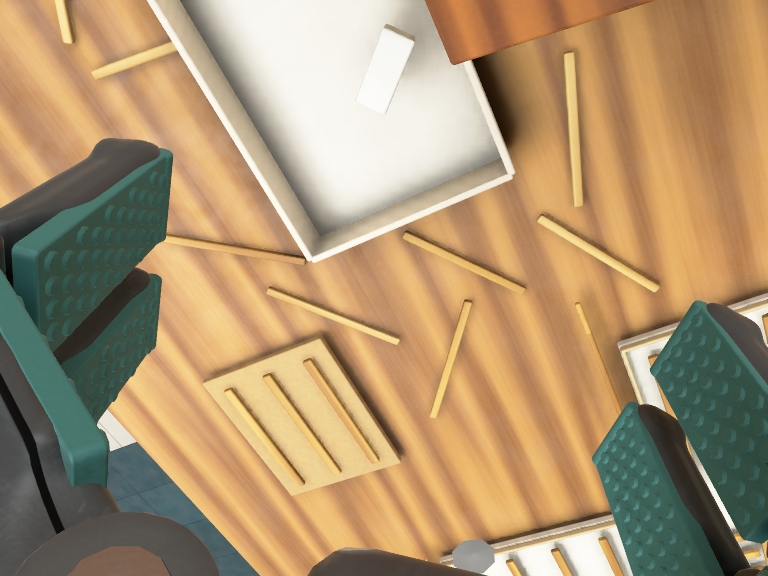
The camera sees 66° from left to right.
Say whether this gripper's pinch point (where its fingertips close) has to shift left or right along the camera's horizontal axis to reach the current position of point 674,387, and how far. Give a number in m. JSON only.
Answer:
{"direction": "right", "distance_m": 0.056}

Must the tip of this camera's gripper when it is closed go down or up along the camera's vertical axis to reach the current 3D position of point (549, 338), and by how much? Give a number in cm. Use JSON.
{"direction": "down", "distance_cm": 4.0}

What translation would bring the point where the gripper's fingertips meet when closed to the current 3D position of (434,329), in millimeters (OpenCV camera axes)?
(43, 32, 431)

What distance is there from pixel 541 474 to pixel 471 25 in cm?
52.6

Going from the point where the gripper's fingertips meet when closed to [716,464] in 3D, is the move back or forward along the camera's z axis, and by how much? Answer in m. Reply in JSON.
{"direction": "back", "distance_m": 0.027}

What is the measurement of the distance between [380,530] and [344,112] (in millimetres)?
506

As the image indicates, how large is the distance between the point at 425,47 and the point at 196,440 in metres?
0.48

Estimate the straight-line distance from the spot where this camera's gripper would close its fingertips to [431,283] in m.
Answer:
0.41

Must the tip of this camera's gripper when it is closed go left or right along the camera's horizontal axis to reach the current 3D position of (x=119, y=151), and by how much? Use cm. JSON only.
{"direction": "left", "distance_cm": 5.4}

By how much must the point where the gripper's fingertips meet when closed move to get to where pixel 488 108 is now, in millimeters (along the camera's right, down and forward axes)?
(66, -131, 272)

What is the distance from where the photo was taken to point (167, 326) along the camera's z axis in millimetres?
585

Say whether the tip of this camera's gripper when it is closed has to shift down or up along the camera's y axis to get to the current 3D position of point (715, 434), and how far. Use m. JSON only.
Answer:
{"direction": "down", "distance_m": 0.020}

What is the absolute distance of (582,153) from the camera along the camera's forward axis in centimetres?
47.3

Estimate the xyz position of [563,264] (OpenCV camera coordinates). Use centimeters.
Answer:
(15.8, -2.1, 52.4)

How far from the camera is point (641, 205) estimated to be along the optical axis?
49.2cm

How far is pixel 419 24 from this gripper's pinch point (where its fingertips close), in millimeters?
345

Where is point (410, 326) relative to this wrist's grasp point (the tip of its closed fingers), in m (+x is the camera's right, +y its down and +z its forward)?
(0.020, 0.029, 0.431)

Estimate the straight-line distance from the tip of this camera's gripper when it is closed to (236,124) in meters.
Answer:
0.34

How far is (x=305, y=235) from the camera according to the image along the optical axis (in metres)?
0.48

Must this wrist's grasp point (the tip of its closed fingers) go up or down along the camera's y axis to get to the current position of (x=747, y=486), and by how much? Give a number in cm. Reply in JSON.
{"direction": "down", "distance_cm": 2.6}
